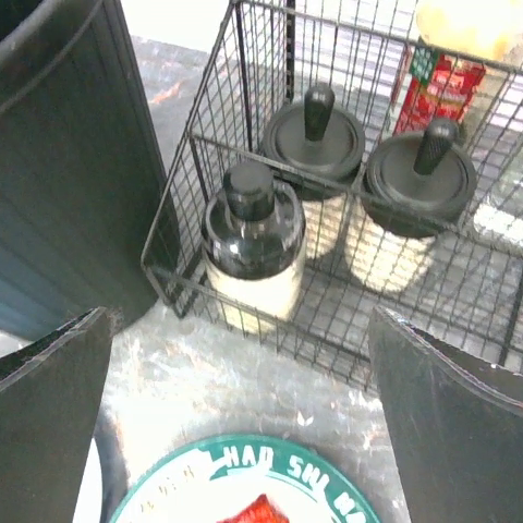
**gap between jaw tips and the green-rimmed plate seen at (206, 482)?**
229 millimeters

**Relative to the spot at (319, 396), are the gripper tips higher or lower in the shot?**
higher

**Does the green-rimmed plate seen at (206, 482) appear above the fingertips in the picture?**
no

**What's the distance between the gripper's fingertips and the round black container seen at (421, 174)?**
165 millimeters

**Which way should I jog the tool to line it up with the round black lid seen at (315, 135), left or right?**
right

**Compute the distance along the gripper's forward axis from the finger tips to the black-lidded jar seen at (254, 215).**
90 millimeters

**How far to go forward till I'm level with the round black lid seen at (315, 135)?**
150 millimeters

